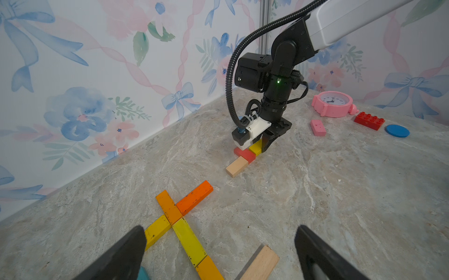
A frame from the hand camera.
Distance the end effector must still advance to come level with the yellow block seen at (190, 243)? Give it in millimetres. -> About 124 millimetres.
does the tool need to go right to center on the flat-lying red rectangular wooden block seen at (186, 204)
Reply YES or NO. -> NO.
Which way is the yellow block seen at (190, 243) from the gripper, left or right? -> Left.
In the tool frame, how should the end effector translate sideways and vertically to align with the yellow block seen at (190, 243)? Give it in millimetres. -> 59 millimetres to the left, 211 millimetres down.
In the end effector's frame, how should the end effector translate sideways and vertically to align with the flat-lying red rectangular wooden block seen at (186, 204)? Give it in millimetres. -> 80 millimetres to the left, 194 millimetres down.
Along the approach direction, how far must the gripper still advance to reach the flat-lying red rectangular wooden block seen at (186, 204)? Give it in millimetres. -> About 197 millimetres.
